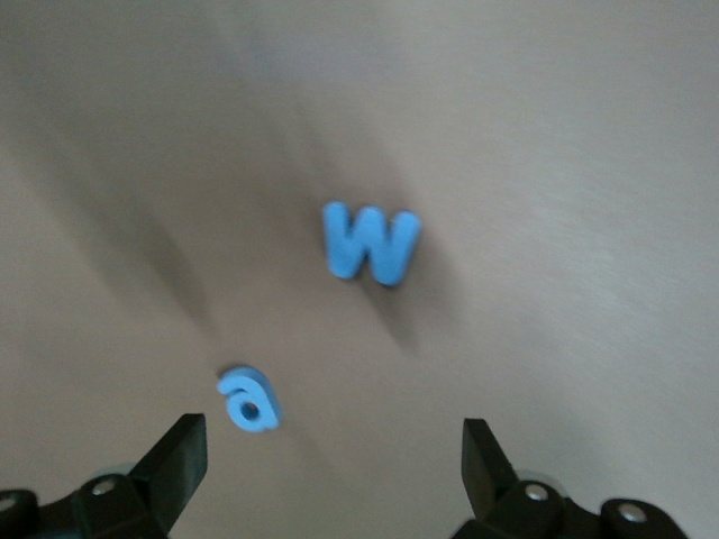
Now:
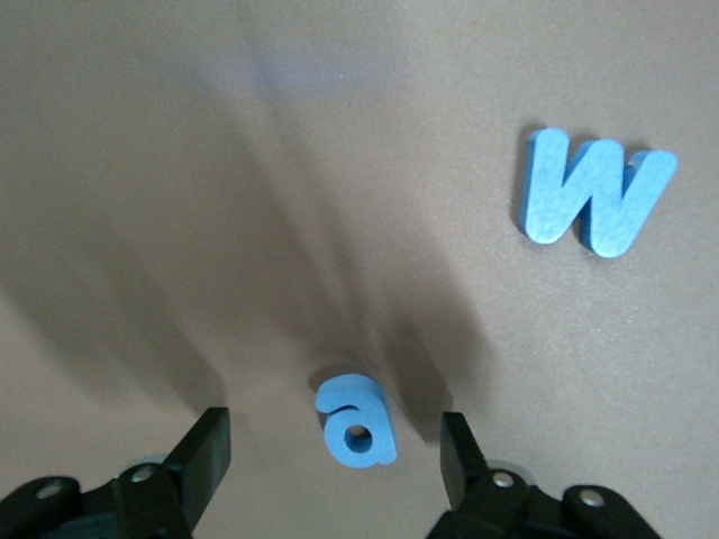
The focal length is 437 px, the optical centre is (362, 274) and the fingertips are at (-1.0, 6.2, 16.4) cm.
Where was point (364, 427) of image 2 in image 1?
[252, 403]
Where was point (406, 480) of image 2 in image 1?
[287, 440]
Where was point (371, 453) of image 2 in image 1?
[260, 421]
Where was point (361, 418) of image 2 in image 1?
[249, 397]
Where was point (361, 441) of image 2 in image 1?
[252, 413]
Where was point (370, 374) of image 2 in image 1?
[254, 366]
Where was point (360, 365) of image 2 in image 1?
[247, 361]
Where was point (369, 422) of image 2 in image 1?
[255, 400]
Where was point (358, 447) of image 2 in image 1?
[251, 417]
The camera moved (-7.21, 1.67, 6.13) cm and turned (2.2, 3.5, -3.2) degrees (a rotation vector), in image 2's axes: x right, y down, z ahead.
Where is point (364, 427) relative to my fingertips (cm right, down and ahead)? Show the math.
In image 1: (252, 403)
Lens distortion: small
Without the rotation = (252, 403) rotated by (-2.2, -3.5, 3.2) degrees = (214, 417)
Parallax in x = 214 - 364 = -150 px
Pixels from centre = 214 - 362 = -148 px
Depth = (focal length * move right - pixels from centre * move ahead) / parallax = (437 * (-7.21) - (-148) * 6.13) / (-150) = (-3150.77 - (-907.24)) / (-150) = -2243.53 / (-150) = 15.0 cm
Right of the camera = (x - centre x) * depth / focal length = (364 - 362) * 15.0 / 437 = 0.1 cm
Down from the camera = (y - centre y) * depth / focal length = (427 - 274) * 15.0 / 437 = 5.3 cm
Offset = (right, down, depth) - fingertips = (0.1, 5.3, 15.0) - (-1.0, 6.2, 16.4) = (1.1, -0.9, -1.4) cm
Between the fingers? maybe
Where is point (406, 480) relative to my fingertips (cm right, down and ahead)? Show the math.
In image 1: (287, 440)
Lens distortion: small
Without the rotation = (287, 440) rotated by (-2.2, -3.5, 3.2) degrees = (248, 456)
Parallax in x = 248 - 406 = -158 px
Pixels from centre = 248 - 362 = -114 px
Depth = (focal length * move right - pixels from centre * move ahead) / parallax = (437 * (-7.21) - (-114) * 6.13) / (-158) = (-3150.77 - (-698.82)) / (-158) = -2451.95 / (-158) = 15.5 cm
Right of the camera = (x - centre x) * depth / focal length = (406 - 362) * 15.5 / 437 = 1.6 cm
Down from the camera = (y - centre y) * depth / focal length = (480 - 274) * 15.5 / 437 = 7.3 cm
Offset = (right, down, depth) - fingertips = (1.6, 7.3, 15.5) - (-1.0, 6.2, 16.4) = (2.6, 1.1, -0.9) cm
Between the fingers? maybe
